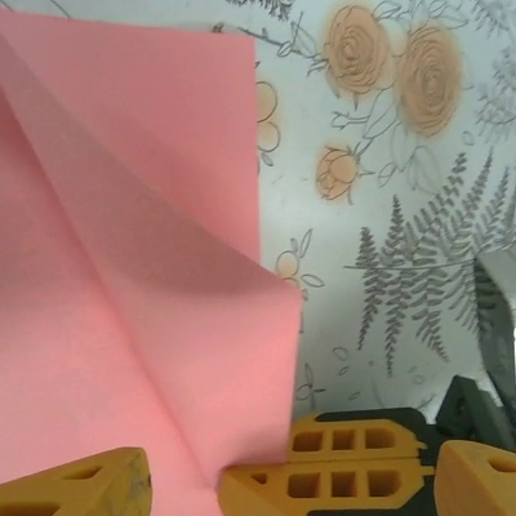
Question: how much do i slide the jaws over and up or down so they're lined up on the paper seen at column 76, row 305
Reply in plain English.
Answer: Adjust 0.054 m left and 0.011 m up.

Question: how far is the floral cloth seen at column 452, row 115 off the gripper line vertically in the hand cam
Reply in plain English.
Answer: Just 0.044 m up.

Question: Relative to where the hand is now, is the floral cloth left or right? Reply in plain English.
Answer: Right, judging by the image.

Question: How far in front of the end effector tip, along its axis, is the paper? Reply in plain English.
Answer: About 0.042 m along the axis.

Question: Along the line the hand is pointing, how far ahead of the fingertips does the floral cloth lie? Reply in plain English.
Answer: Roughly 0.145 m ahead of the tips.

